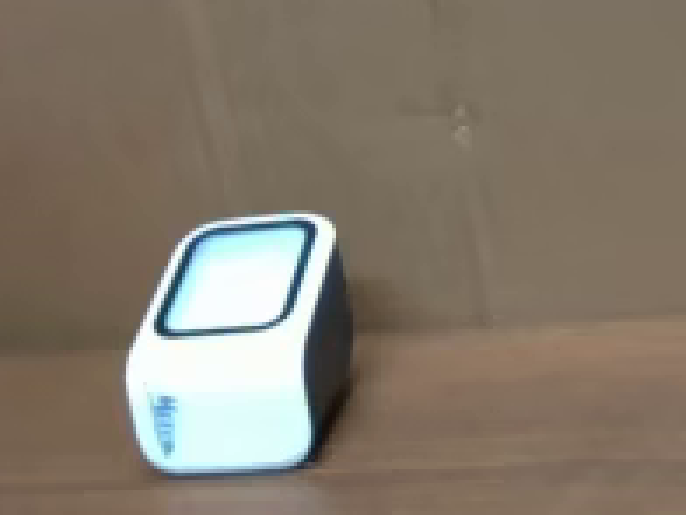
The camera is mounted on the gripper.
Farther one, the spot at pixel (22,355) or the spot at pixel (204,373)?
Farther: the spot at pixel (22,355)
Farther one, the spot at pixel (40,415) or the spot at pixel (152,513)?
Farther: the spot at pixel (40,415)
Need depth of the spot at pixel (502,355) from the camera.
Looks like 609 millimeters.
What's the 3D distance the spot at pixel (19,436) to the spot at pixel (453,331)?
They're about 248 millimeters apart.
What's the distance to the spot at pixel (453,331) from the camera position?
Roughly 656 millimeters.
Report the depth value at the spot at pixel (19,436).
Maybe 647 millimeters.
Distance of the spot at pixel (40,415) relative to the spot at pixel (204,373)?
About 175 millimeters apart.
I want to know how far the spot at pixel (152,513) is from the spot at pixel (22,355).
Straight line: 265 millimeters.
